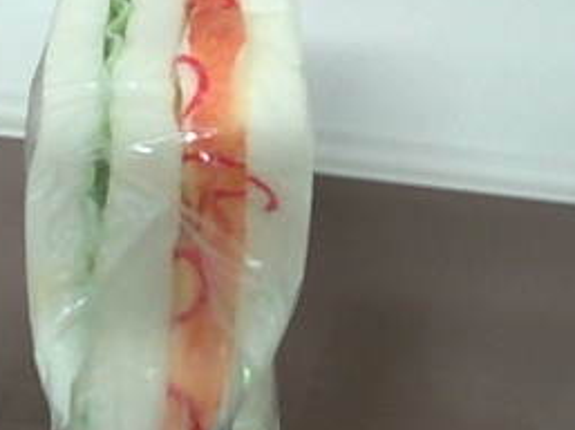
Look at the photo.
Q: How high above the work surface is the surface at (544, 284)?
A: 0 cm.
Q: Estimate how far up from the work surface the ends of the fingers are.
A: 24 cm.
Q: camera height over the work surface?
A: 39 cm.
